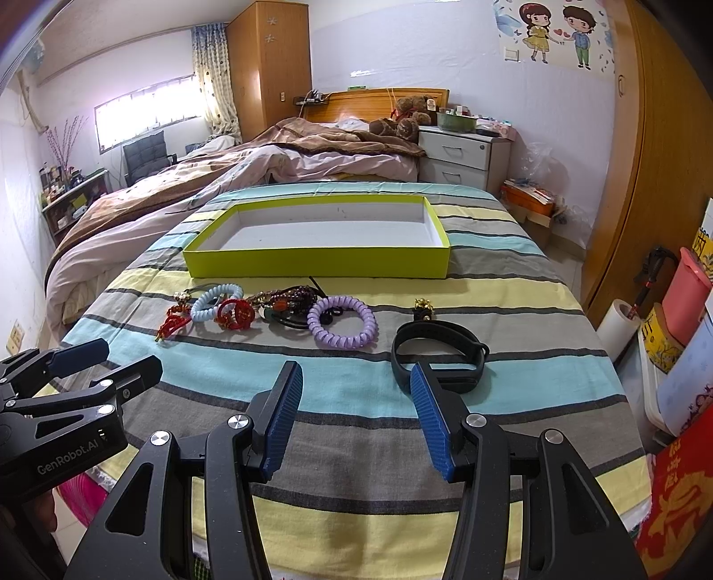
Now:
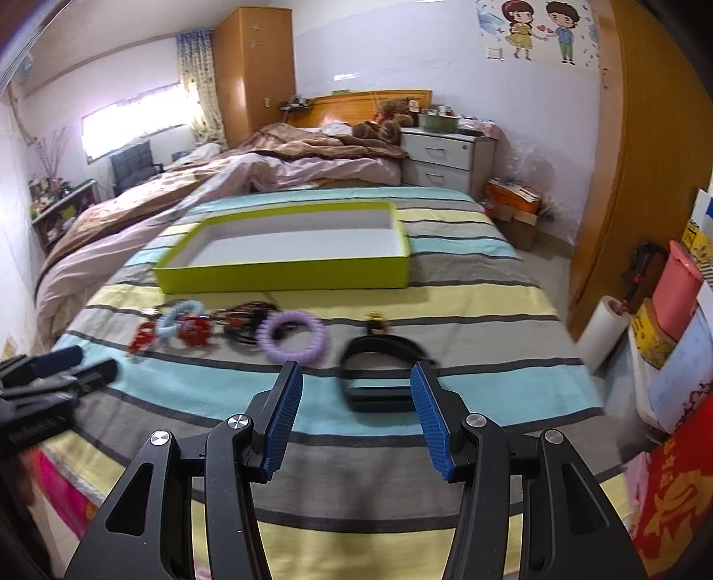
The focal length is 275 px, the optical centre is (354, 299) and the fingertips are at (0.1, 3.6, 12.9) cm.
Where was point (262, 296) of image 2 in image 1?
[307, 281]
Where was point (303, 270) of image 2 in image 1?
[343, 257]
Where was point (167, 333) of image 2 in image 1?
[202, 316]
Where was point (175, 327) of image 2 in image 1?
[211, 310]
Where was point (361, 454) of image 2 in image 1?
[418, 435]
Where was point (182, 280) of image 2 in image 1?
[213, 264]
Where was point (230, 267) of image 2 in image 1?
[266, 252]
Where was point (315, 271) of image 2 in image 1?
[355, 259]
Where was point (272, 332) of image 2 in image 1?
[319, 317]
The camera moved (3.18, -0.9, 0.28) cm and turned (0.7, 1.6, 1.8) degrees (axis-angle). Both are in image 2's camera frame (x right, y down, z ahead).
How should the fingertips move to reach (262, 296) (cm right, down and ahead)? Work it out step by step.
Same point in image 1: (307, 281)
Lens distortion: too large to triangulate
Depth ≈ 25.5 cm
Right of the camera ≈ -8.9 cm
Down from the camera ≈ -0.3 cm
From the fingertips = (right, down, depth) - fingertips = (-8.9, -0.3, 25.5) - (0.1, 3.6, 12.9) = (-9.0, -3.9, 12.6) cm
Would the fingertips close on that exact spot? no
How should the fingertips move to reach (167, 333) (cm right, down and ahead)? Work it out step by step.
Same point in image 1: (202, 316)
Lens distortion: too large to triangulate
Depth ≈ 19.8 cm
Right of the camera ≈ -16.3 cm
Down from the camera ≈ 2.9 cm
From the fingertips = (right, down, depth) - fingertips = (-16.3, 2.9, 19.8) - (0.1, 3.6, 12.9) = (-16.4, -0.7, 6.9) cm
Would the fingertips close on that exact spot? no
